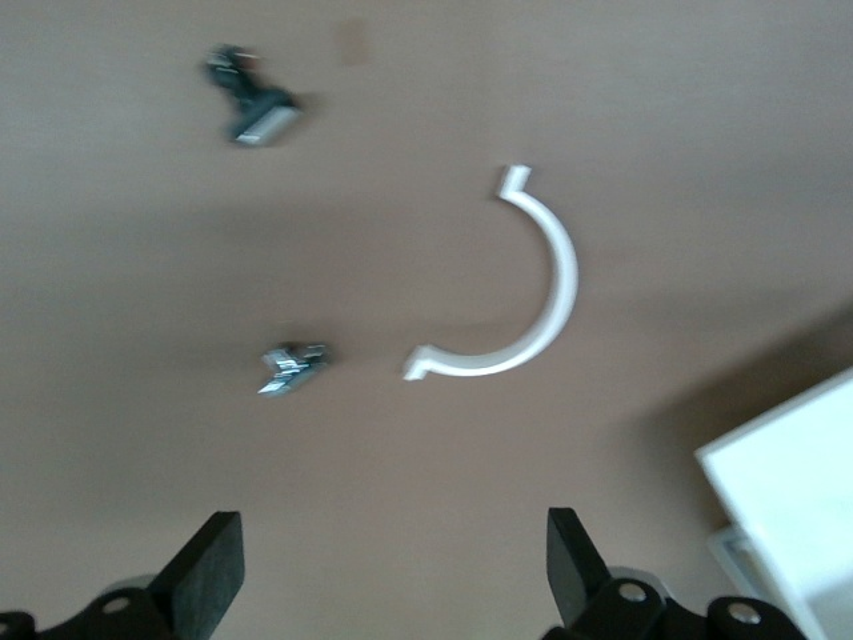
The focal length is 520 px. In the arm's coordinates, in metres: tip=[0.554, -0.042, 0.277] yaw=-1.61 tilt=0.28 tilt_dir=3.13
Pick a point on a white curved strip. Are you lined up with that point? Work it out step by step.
White curved strip: at (428, 359)
Going straight down, the gripper lands at: (414, 278)
Offset right in the picture ≈ 0.010 m
Offset up in the picture ≈ -0.068 m
Picture right, in the arm's axes = (cos(yaw), sin(yaw)) = (cos(-1.61), sin(-1.61)) = (-0.039, -0.999)
Picture up, in the arm's axes = (-sin(yaw), cos(yaw)) = (0.999, -0.039)
Move = offset right × picture right + offset up × picture up = 0.010 × (-0.039, -0.999) + (-0.068) × (0.999, -0.039) = (-0.068, -0.007) m
New position = tip + move = (0.554, -0.042) + (-0.068, -0.007) = (0.486, -0.049) m
Distance to move = √((-0.068)² + (-0.007)²) = 0.068 m
Lined up (within 0.02 m)? 0.068 ≥ 0.02, so no
